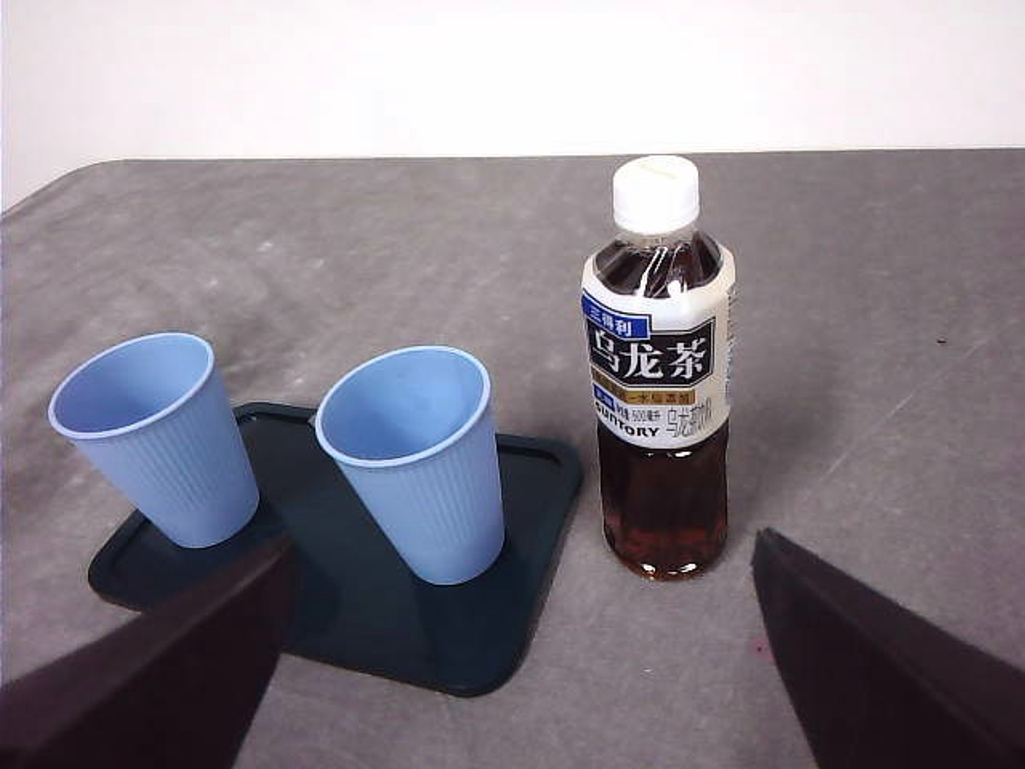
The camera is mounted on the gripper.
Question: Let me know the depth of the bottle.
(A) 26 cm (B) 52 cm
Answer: A

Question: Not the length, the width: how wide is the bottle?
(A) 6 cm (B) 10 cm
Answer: A

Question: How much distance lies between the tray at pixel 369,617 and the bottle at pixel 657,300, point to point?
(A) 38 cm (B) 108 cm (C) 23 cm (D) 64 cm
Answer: C

